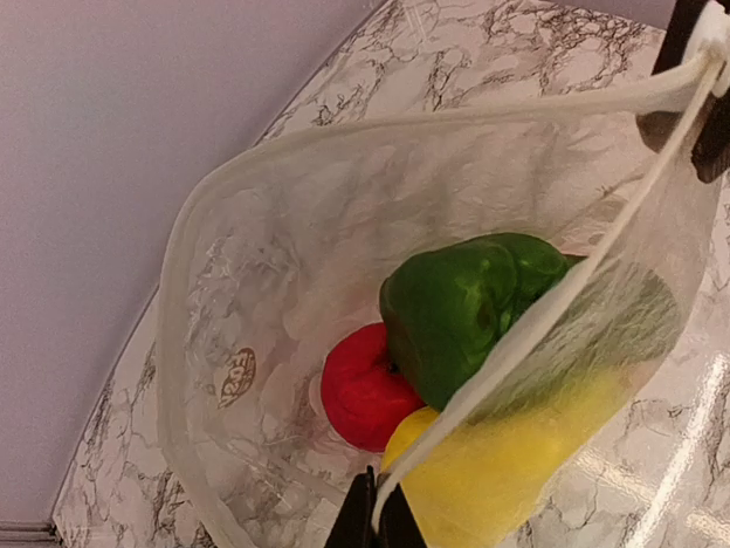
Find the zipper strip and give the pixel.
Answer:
(552, 302)

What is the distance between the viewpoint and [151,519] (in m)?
0.360

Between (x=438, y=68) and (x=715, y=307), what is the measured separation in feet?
1.385

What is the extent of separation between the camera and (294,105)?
0.540 metres

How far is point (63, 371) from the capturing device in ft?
1.424

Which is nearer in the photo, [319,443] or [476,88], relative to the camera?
[319,443]

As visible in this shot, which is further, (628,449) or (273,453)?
(273,453)

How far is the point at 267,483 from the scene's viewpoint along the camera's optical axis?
33.3cm

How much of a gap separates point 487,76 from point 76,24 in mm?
486

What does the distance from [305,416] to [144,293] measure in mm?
322

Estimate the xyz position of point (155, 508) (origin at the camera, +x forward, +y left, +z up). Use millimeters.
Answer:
(364, 250, -274)

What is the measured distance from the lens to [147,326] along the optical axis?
478mm

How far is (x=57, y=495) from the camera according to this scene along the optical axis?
17.41 inches

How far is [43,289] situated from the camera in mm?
383

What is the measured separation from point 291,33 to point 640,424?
64.3 cm

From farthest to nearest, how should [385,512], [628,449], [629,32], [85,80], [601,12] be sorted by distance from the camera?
[601,12] → [629,32] → [85,80] → [628,449] → [385,512]

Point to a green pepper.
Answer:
[482, 306]

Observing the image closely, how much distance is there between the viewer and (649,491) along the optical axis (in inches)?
8.42

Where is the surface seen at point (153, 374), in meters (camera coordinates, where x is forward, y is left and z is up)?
(0.440, 0.268, -0.125)
